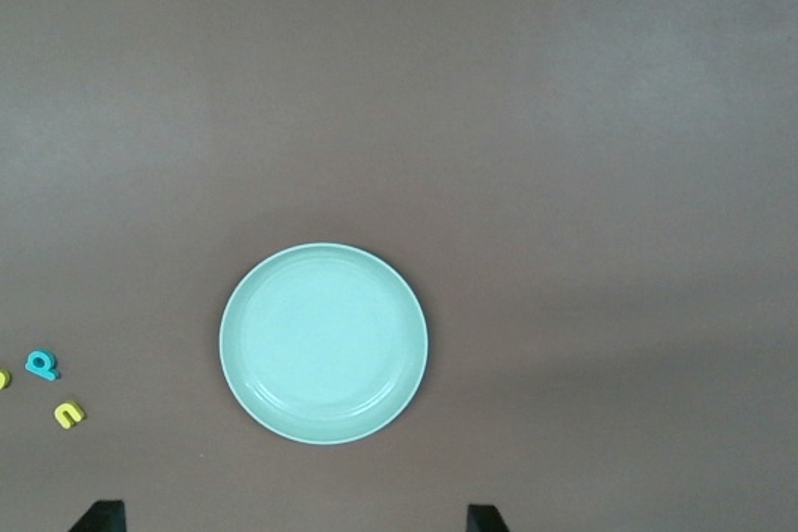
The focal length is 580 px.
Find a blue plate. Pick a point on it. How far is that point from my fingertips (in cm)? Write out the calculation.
Where the fingertips would meet: at (301, 517), depth ≈ 16.4 cm
Blue plate: at (325, 338), depth ≈ 56.9 cm
Forward = object depth - fingertip depth = 56.9 - 16.4 = 40.5 cm
Right of the fingertips ≈ -0.4 cm
Down from the fingertips ≈ -2.9 cm
Distance = √(forward² + right² + down²) = √(40.5² + (-0.4)² + (-2.9)²) = 40.6 cm
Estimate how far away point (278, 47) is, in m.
0.519
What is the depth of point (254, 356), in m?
0.572
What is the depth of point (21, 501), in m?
0.617
